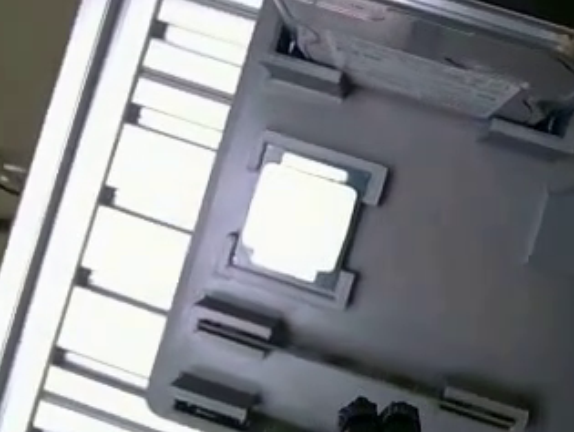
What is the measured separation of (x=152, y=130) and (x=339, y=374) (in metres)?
0.139

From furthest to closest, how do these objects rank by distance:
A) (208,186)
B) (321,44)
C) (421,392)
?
(208,186) > (421,392) > (321,44)

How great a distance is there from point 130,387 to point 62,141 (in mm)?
118

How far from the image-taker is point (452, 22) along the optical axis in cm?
16.8

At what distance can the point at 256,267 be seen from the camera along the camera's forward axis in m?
0.308

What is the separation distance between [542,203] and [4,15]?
1.110m

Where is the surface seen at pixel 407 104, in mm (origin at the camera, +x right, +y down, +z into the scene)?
(52, -48, 307)

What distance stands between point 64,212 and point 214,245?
7.5 centimetres

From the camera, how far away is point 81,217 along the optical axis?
0.336 meters

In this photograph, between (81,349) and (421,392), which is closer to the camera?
(421,392)

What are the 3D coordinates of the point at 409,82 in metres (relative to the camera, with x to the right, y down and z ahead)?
(0.044, -0.048, 0.258)

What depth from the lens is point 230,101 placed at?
1.079ft

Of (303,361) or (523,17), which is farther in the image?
(303,361)

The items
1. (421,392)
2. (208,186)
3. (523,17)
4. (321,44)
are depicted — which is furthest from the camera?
(208,186)

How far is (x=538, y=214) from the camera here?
29.9 centimetres

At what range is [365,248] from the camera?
309mm

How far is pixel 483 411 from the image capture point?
0.936 feet

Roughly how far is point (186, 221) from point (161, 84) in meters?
0.063

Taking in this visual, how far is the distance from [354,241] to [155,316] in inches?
3.86

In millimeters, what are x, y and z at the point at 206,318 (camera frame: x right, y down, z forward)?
(-33, 42, 297)

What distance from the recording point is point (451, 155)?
305mm

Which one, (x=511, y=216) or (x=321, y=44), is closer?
(x=321, y=44)

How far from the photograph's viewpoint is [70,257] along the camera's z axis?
13.26 inches
